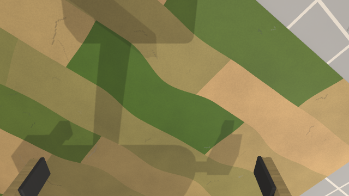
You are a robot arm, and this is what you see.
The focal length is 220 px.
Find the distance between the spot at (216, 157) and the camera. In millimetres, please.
About 176mm
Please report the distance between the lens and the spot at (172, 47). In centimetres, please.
About 13.3cm
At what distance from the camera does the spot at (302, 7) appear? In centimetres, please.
About 12.3cm
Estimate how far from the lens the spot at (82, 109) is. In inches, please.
About 6.0in
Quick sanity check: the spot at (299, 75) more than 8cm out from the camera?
Yes
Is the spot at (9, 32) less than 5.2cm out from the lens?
No
